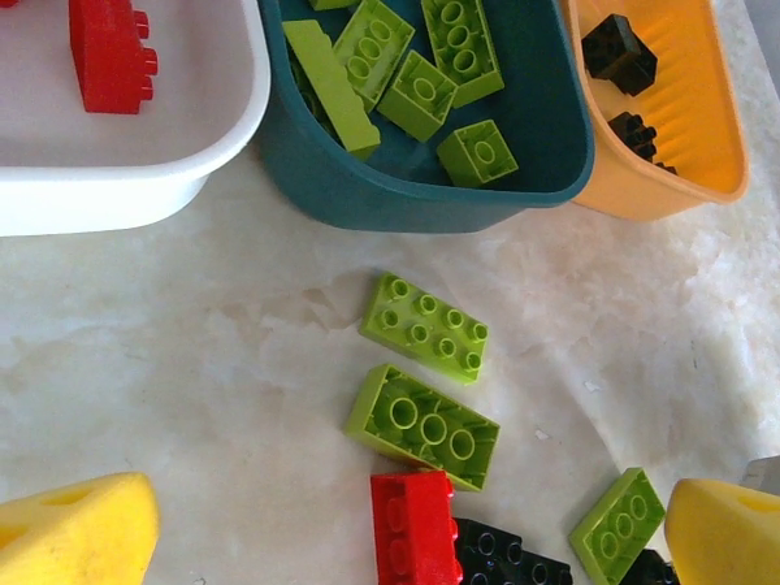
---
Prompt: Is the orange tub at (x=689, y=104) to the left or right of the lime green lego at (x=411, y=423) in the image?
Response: right

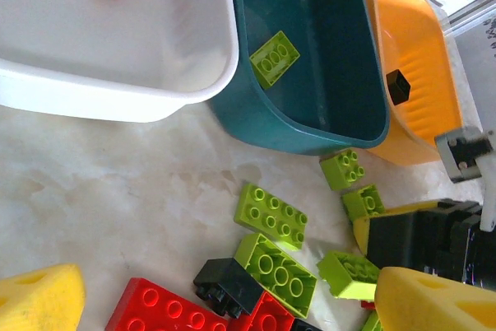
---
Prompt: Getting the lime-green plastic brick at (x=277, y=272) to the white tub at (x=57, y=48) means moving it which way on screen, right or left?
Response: left

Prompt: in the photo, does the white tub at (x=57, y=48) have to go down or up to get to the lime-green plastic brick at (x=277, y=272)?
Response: down

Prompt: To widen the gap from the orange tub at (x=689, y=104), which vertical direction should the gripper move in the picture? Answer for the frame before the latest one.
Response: down

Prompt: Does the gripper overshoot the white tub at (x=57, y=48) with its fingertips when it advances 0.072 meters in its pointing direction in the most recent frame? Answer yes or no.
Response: No.

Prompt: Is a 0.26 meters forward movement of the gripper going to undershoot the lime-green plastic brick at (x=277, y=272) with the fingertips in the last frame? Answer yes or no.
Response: No.

